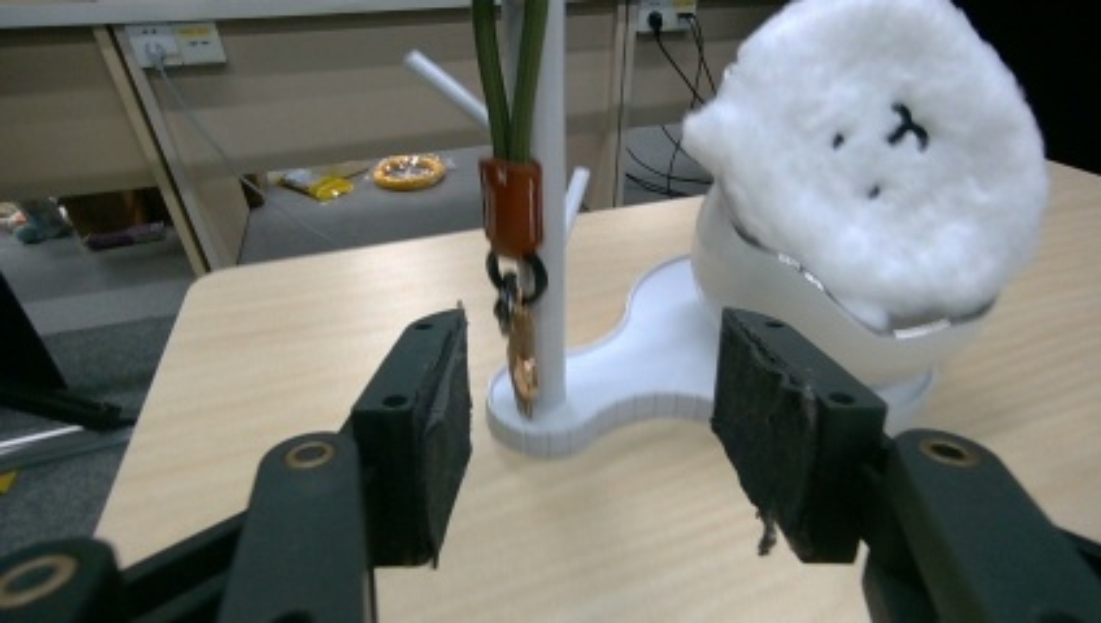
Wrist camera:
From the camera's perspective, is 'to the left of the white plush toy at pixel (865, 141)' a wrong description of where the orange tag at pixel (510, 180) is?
no
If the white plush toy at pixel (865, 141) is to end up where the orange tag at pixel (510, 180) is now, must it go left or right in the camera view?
left
